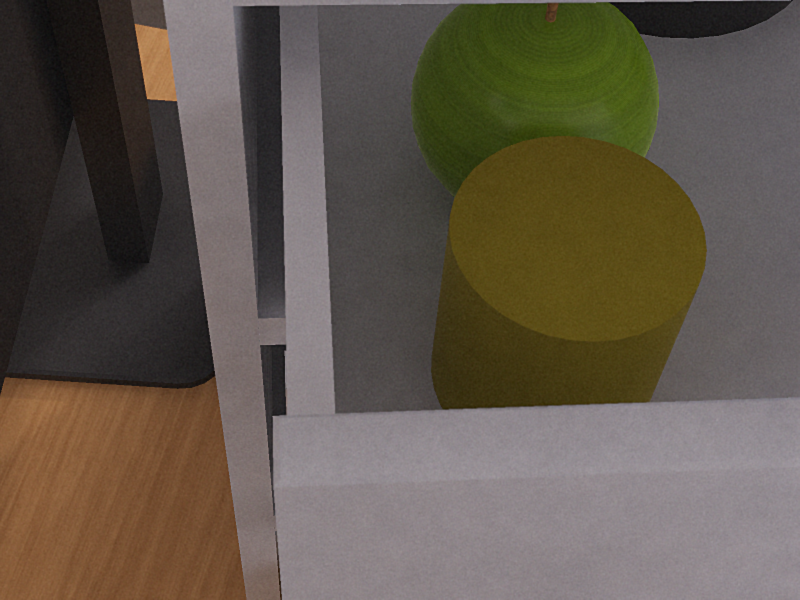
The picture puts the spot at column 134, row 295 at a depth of 76 cm.
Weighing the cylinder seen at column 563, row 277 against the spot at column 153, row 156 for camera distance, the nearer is the cylinder seen at column 563, row 277.
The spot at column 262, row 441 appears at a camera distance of 38 cm.
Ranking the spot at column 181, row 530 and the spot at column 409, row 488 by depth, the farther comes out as the spot at column 181, row 530.
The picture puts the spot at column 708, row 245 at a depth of 34 cm.
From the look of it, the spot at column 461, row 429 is 19 cm from the camera.
